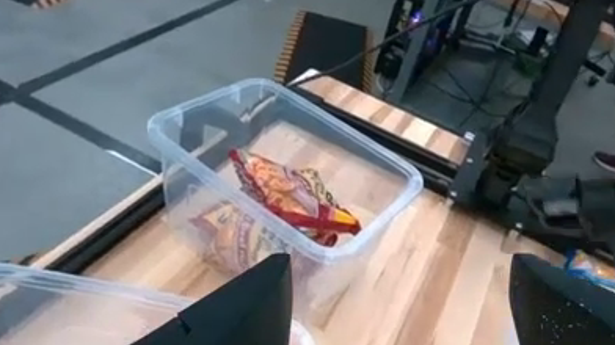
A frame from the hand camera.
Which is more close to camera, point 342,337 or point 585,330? point 585,330
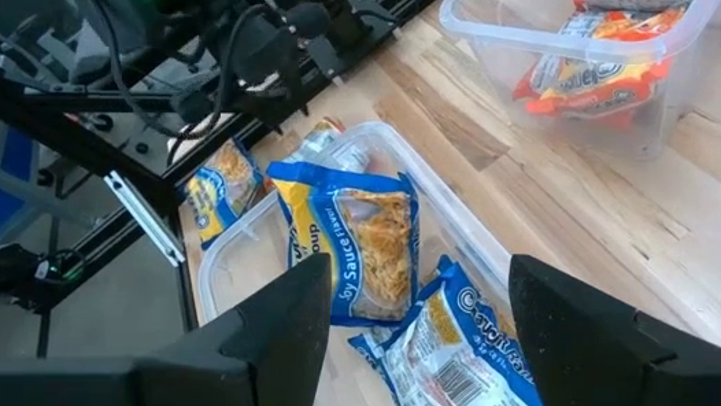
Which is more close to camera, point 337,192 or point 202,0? point 337,192
